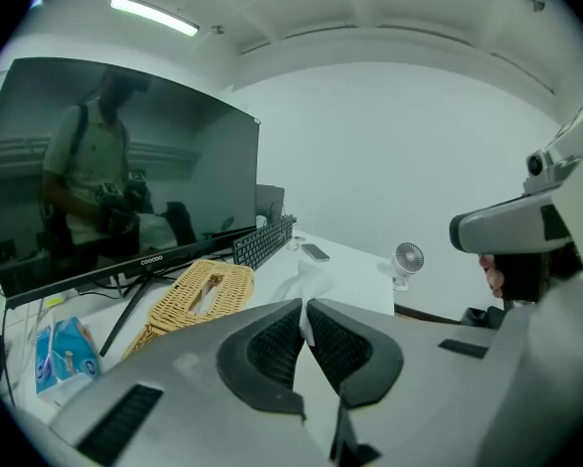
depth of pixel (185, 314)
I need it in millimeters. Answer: ~174 mm
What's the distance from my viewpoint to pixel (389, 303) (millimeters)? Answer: ~384 mm
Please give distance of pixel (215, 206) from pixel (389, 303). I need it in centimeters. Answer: ~55.1 cm
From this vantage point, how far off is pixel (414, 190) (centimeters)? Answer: ~100.0 cm
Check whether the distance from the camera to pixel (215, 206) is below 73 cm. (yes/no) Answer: Yes
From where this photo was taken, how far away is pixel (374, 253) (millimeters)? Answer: ~1278 mm
